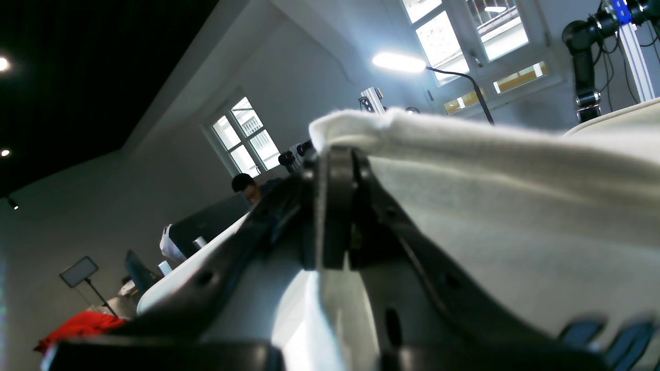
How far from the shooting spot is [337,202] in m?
0.09

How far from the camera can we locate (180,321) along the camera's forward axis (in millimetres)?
51

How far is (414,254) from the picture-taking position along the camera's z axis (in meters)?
0.07

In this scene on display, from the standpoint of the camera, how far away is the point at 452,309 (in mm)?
55

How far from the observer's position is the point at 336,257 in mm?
100

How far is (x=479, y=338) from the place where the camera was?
0.05 meters

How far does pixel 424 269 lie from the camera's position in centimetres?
6.4

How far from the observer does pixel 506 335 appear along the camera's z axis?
50 millimetres

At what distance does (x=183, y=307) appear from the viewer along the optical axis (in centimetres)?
5.4
